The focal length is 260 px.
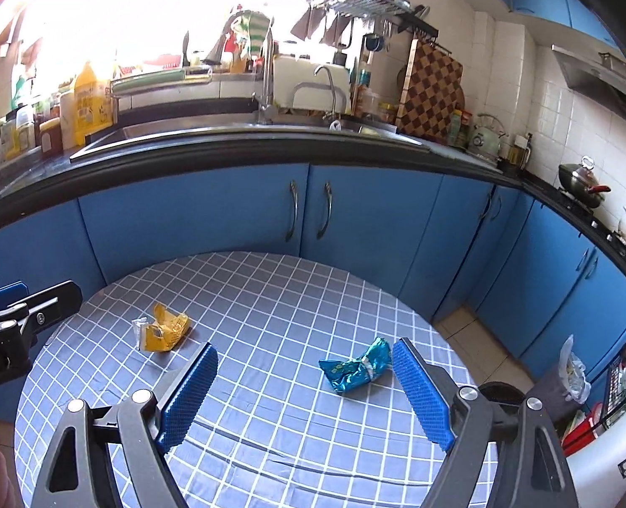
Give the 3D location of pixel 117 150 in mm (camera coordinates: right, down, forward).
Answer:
(-294, -166, 287)

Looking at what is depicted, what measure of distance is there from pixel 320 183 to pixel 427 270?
21.57 inches

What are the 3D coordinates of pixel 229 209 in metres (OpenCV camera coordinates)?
(-0.130, -0.071, 0.387)

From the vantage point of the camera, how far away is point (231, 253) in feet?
1.348

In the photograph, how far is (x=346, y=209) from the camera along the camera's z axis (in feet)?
1.621

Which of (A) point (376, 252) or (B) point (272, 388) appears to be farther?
(A) point (376, 252)

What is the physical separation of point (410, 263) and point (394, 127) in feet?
1.409

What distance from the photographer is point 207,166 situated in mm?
333

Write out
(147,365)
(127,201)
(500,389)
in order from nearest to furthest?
(147,365) → (127,201) → (500,389)

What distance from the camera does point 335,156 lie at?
1.387 ft

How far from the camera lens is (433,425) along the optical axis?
0.064 meters

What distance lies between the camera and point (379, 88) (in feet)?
3.010

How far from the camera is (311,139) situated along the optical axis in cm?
39.1

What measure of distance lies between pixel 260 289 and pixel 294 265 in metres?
0.077

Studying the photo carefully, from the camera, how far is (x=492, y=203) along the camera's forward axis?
0.762 metres

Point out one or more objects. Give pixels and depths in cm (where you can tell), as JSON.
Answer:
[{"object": "yellow wrapper", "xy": [164, 326], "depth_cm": 25.6}, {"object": "dark bin", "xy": [500, 393], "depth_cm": 32.1}, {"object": "sink", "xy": [242, 131], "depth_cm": 37.3}, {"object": "crumpled blue foil wrapper", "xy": [357, 368], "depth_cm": 24.3}, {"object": "tied plastic bag", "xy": [572, 372]}]

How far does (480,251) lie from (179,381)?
46.46 inches

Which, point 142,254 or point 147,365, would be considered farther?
point 142,254
